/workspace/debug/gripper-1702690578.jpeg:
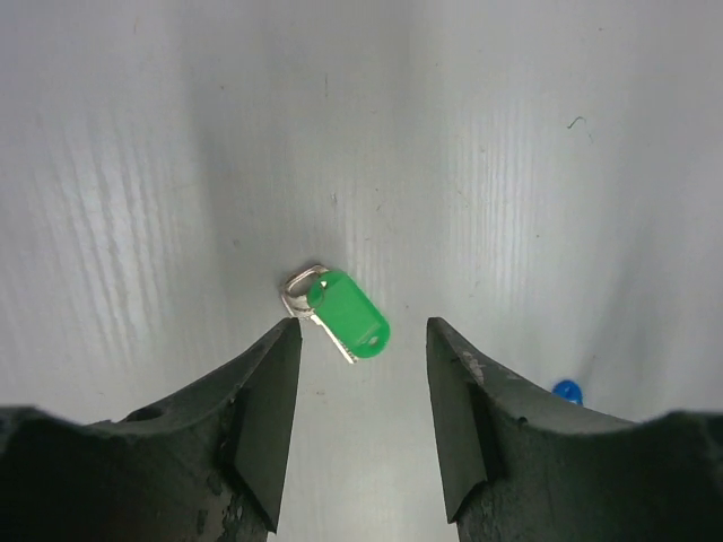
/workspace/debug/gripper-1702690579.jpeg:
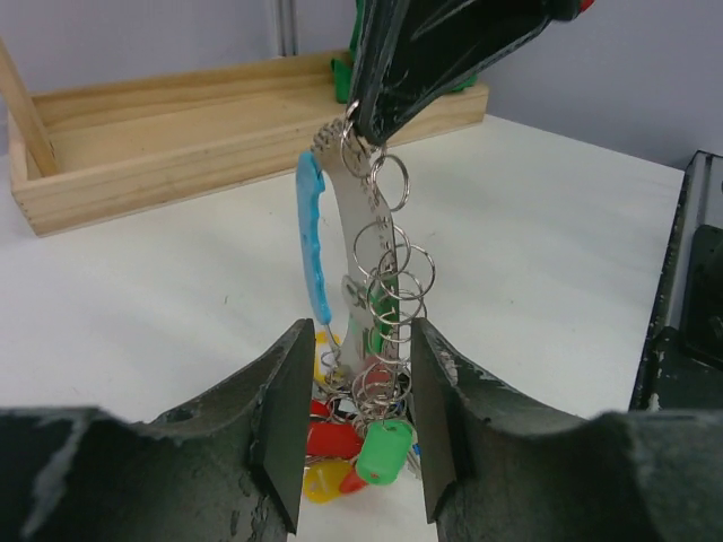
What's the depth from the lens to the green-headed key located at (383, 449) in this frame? 211mm.
